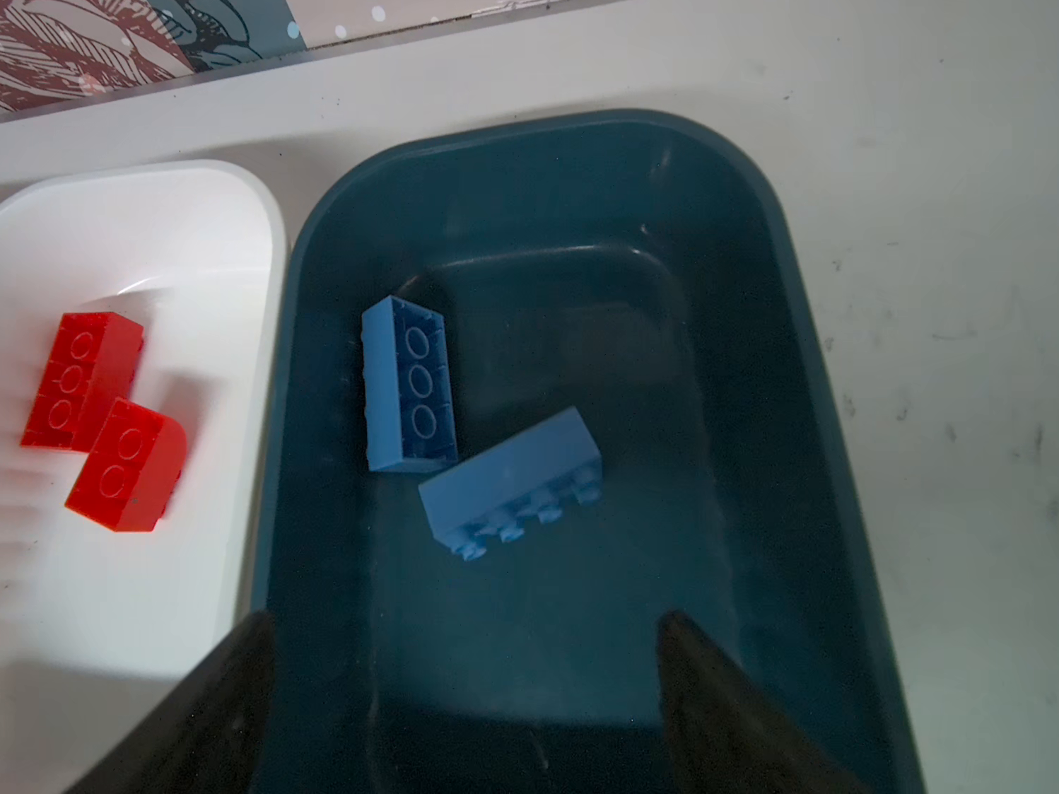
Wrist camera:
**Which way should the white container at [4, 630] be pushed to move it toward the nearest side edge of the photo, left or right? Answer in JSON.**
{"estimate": "left"}

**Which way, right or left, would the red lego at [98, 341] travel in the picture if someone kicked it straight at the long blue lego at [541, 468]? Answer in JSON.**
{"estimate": "right"}

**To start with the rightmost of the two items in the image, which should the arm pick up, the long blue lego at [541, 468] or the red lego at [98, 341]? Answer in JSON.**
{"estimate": "the long blue lego"}

